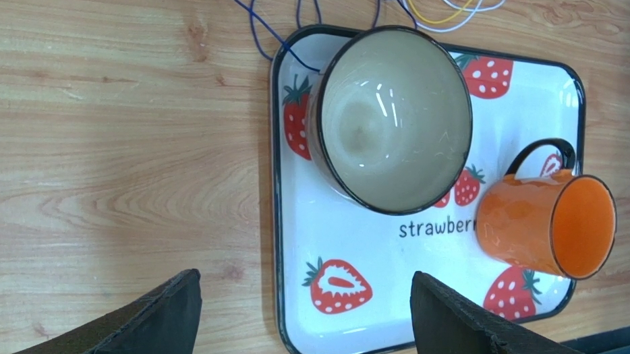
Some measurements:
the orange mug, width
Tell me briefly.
Just about 115 millimeters.
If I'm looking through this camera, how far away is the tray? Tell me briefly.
Roughly 376 millimeters.
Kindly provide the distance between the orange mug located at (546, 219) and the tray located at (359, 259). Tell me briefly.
Around 155 millimeters, point to point.
